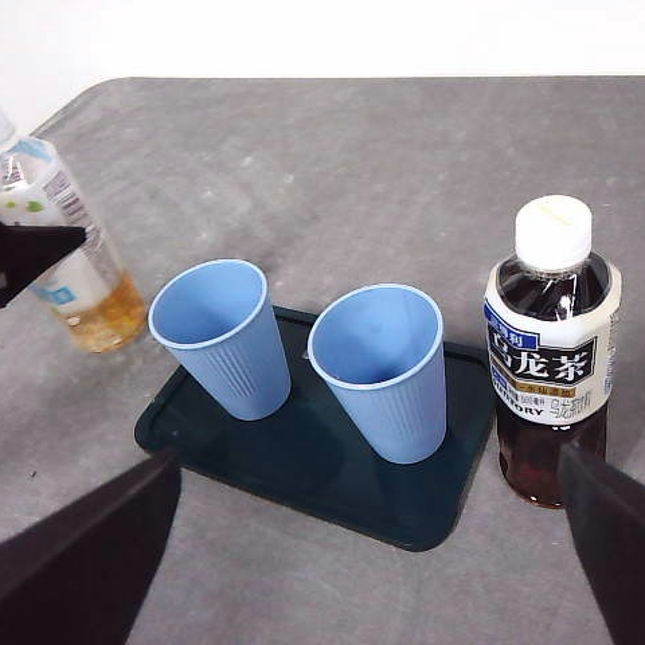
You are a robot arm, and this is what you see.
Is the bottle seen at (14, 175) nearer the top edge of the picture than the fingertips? Yes
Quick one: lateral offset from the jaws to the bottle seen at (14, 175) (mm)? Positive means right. -240
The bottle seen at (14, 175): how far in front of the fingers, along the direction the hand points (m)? 0.314
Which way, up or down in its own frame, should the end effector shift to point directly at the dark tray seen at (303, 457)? down
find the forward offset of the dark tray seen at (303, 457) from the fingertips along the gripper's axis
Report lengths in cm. 26.5
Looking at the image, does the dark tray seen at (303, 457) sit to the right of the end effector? No
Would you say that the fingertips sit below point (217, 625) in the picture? No
